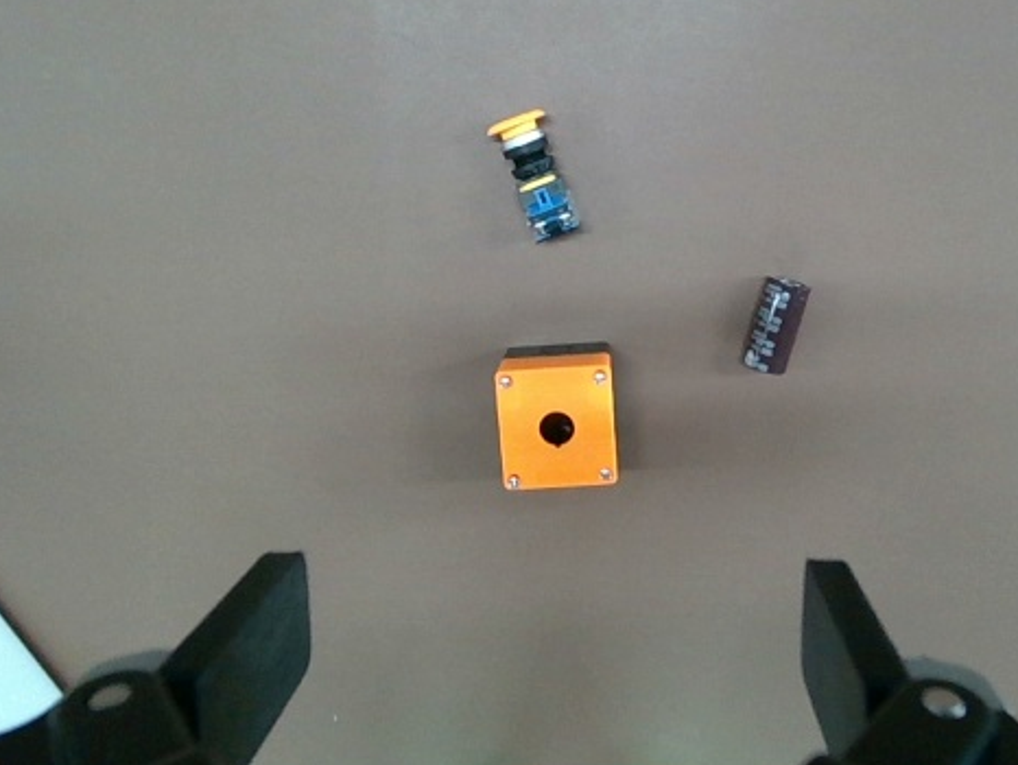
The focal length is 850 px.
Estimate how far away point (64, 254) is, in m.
0.56
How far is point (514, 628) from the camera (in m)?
0.61
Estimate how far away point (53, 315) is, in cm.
57.0
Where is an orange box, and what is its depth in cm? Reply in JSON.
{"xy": [558, 438], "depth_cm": 53.5}
